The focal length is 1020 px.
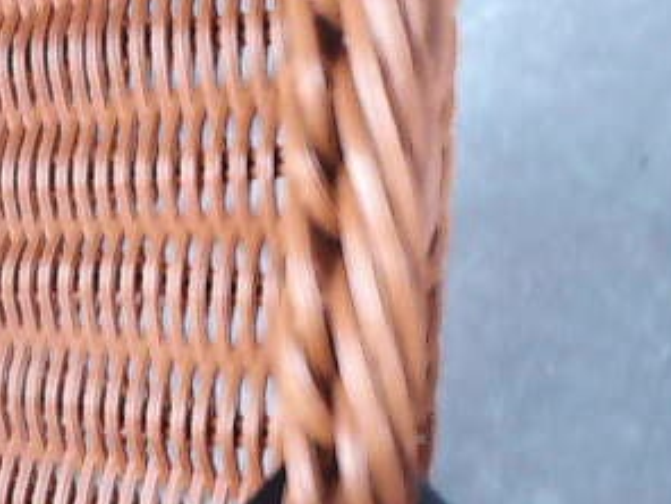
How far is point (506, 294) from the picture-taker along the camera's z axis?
0.46 metres

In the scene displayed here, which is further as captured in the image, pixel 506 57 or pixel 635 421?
pixel 506 57

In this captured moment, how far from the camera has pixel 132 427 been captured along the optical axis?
19.0 centimetres

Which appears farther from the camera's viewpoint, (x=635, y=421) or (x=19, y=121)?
(x=635, y=421)

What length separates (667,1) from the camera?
52.2 cm

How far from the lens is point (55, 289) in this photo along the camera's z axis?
207mm

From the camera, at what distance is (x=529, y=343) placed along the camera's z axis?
44.3cm

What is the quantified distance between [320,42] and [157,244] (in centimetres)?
10.1

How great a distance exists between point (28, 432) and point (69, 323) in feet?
0.08

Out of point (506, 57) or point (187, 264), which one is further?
point (506, 57)

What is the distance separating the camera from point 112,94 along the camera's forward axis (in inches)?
8.07

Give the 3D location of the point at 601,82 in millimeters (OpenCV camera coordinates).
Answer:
(131, -83, 505)

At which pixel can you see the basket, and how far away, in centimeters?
(352, 198), 9.6 centimeters

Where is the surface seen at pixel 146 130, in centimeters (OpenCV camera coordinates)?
(-3.6, -2.3, 19.8)

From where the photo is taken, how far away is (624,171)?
18.83 inches

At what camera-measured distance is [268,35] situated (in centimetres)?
18.7

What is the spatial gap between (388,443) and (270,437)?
0.08 metres

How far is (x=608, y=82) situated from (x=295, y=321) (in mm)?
442
